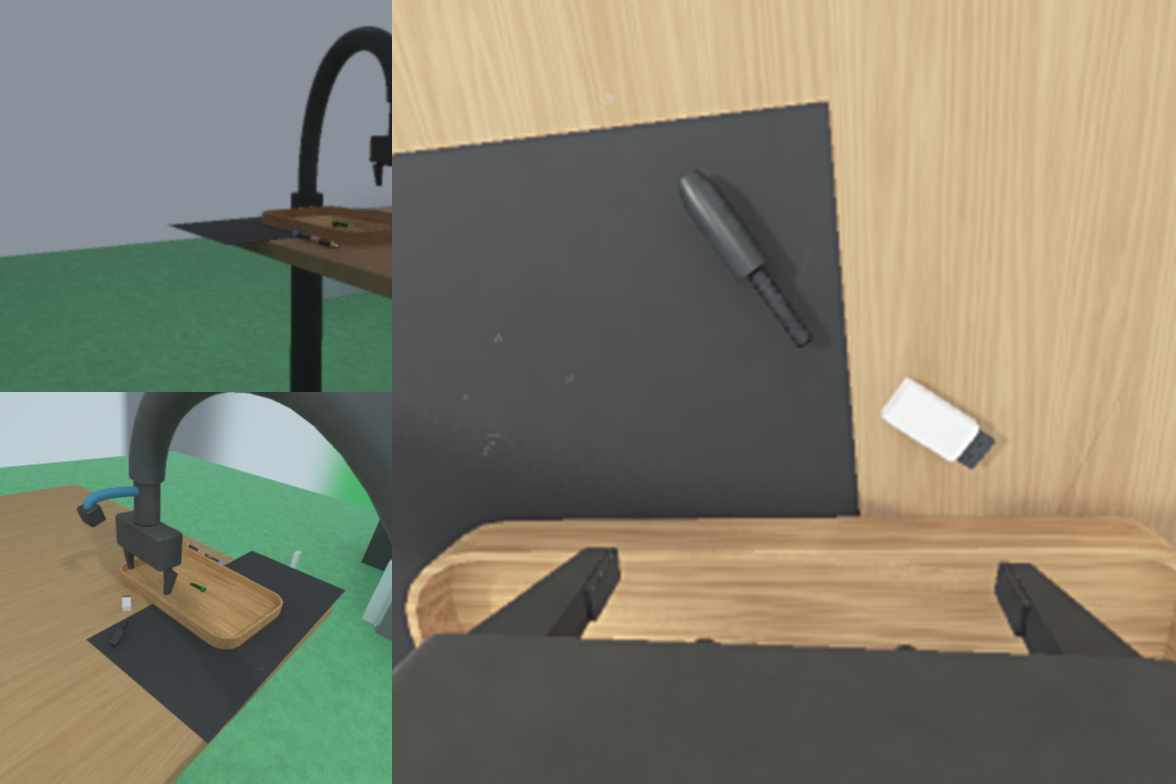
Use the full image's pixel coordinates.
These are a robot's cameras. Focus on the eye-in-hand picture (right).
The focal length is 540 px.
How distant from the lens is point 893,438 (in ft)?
0.674

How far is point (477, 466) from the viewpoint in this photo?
22.7 centimetres

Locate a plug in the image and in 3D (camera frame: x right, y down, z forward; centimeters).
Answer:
[938, 424], at (5.6, 1.4, 19.1)

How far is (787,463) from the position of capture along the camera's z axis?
0.696ft

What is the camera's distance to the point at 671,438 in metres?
0.214

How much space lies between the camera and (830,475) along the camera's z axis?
212mm

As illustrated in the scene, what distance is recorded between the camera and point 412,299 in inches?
8.24
